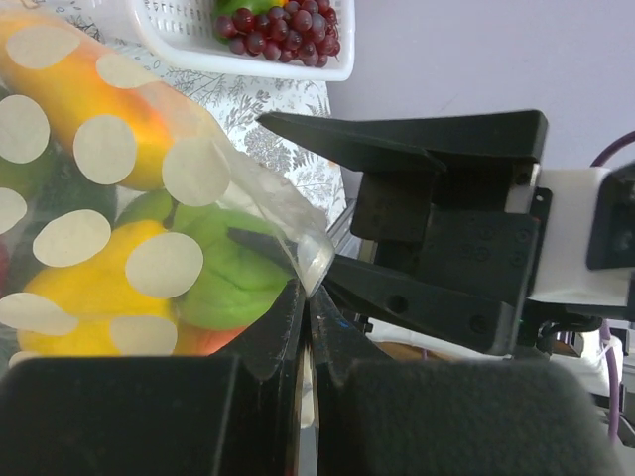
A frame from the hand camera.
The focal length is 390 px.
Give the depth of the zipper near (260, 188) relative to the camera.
Roughly 15.6 cm.

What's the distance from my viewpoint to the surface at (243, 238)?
Roughly 14.8 cm.

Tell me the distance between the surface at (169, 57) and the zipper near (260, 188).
Roughly 17.9 cm.

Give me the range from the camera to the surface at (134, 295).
Roughly 14.5 cm.

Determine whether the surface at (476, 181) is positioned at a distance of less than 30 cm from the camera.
Yes.

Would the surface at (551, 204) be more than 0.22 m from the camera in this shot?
No.

